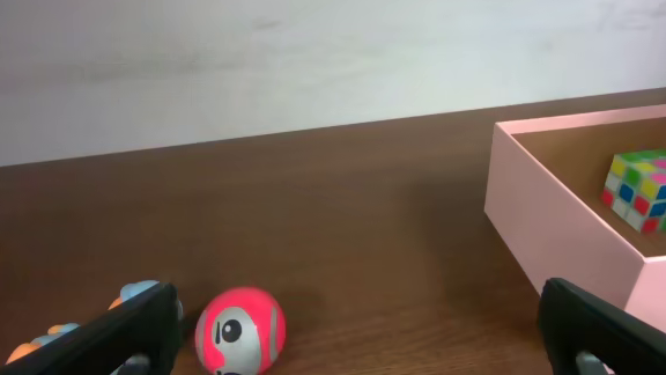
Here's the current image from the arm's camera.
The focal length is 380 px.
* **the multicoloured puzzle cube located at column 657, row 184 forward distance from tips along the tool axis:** 8.2 in
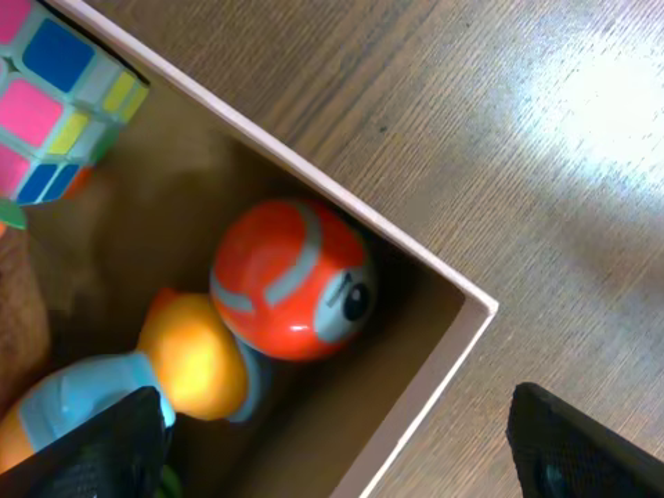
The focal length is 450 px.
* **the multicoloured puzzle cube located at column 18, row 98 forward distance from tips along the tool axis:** 2.5 in
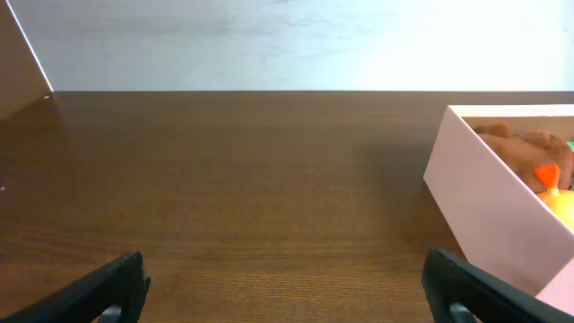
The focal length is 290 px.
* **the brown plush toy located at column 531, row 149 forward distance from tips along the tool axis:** 7.3 in
